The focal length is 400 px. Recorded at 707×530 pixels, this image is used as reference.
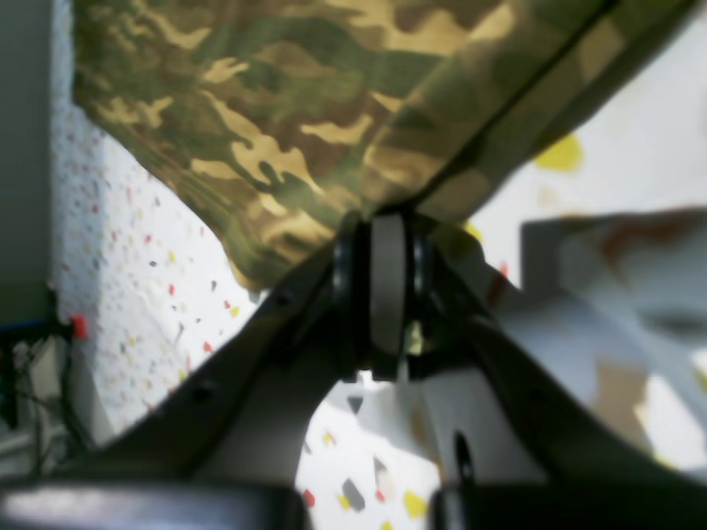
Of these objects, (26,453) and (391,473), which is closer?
(391,473)

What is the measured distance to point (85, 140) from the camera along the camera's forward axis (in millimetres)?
455

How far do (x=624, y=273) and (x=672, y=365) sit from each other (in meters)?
0.02

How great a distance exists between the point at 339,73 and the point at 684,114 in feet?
0.39

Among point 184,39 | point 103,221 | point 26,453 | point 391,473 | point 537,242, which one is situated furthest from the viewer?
point 26,453

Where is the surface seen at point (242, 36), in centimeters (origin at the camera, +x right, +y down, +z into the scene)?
(-5.5, -11.5, 20.5)

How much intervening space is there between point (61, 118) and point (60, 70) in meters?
0.06

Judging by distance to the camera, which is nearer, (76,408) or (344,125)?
(344,125)

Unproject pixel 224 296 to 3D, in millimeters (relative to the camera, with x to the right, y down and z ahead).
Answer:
(-80, 19, 254)

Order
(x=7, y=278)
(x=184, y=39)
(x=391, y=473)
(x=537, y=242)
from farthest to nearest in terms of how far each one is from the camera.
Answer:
1. (x=7, y=278)
2. (x=184, y=39)
3. (x=391, y=473)
4. (x=537, y=242)

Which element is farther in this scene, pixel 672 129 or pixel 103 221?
pixel 103 221

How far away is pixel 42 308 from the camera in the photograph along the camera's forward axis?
2.225 ft

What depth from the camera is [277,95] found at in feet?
0.63

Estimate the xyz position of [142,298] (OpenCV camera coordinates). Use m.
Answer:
(-0.186, 0.030, 0.366)

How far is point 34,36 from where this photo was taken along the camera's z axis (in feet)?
1.65

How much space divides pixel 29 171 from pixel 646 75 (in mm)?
706

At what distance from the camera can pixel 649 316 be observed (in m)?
0.09

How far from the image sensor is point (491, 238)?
120mm

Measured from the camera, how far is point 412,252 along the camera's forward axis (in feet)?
0.32

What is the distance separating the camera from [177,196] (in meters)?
0.29

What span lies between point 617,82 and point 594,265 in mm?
45

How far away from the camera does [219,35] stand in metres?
0.22
